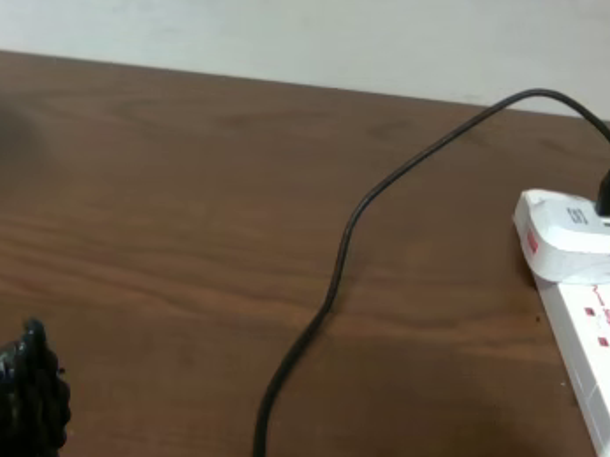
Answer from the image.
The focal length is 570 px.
side-to-side offset of the white adapter at pixel (589, 250) from fingertips
Options: left: 15 cm | right: 15 cm
Answer: right: 15 cm
if the hand moves 9 cm straight ahead, does it still fall short of the white adapter at pixel (589, 250)
Options: Yes | No
Answer: Yes
